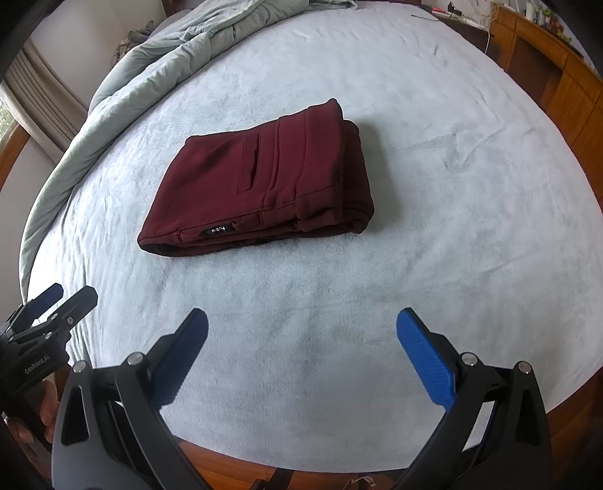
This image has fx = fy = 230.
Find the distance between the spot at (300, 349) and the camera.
22.1 cm
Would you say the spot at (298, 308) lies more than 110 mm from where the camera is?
yes
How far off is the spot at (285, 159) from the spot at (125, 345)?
36.5 cm
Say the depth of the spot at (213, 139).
31.1 cm
